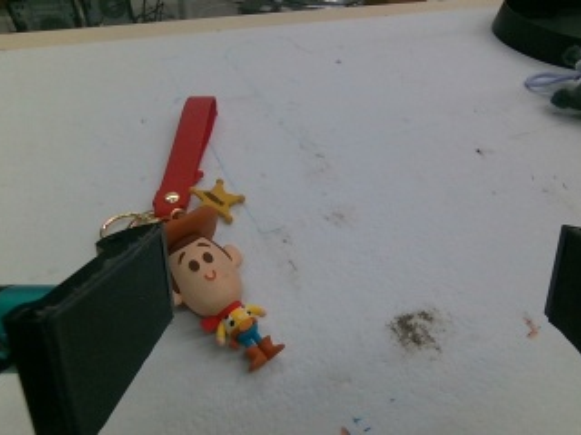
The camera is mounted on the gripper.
quick check: the spot at pixel (561, 321) or the spot at pixel (260, 223) closer to cam? Answer: Of the spot at pixel (561, 321) and the spot at pixel (260, 223), nearest the camera position is the spot at pixel (561, 321).
Of the two, the spot at pixel (534, 96) and the spot at pixel (187, 318), which is closest to the camera? Answer: Between the spot at pixel (187, 318) and the spot at pixel (534, 96), the nearer to the camera turns out to be the spot at pixel (187, 318).
The keychain at (211, 276): less than 30 cm from camera? (Y/N) Answer: Y.
Which is closer to where the photo was taken from, the spot at pixel (11, 265) or the spot at pixel (213, 290)? Answer: The nearer to the camera, of the spot at pixel (11, 265) and the spot at pixel (213, 290), is the spot at pixel (213, 290).
Estimate how far the spot at pixel (561, 321) lies from the spot at pixel (57, 229) in the physical scene. Roughly is fine. Answer: A straight line from the spot at pixel (57, 229) to the spot at pixel (561, 321) would be 21 cm long.
How far into the scene is the spot at pixel (57, 229), counting from the camera? Roughly is fine. Answer: Measured from the camera, the spot at pixel (57, 229) is 20 cm away.
From the spot at pixel (260, 223), how far is the keychain at (211, 276)? Roughly is fine. Answer: The actual distance between the spot at pixel (260, 223) and the keychain at (211, 276) is close to 6 cm.
